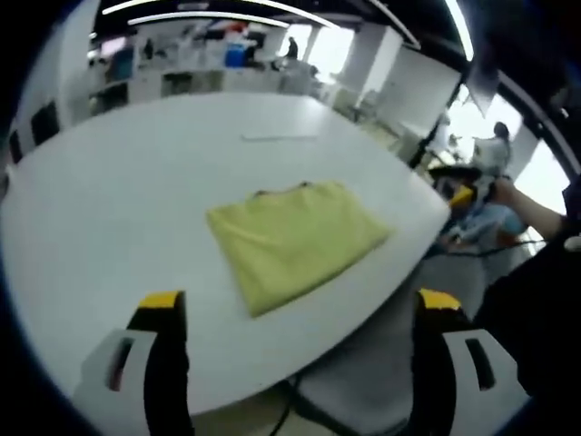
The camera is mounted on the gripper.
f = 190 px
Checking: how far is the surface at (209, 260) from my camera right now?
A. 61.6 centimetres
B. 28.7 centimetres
B. 28.7 centimetres

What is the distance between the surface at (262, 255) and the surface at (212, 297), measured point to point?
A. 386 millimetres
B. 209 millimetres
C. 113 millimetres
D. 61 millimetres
C. 113 millimetres

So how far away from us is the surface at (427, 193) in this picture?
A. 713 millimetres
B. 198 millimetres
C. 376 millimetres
A. 713 millimetres

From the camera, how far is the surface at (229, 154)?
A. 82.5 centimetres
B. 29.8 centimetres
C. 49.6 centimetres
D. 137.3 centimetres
C. 49.6 centimetres

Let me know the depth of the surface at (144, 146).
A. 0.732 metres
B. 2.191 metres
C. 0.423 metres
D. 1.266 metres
C. 0.423 metres

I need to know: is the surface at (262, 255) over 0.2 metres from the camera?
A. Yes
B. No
A. Yes

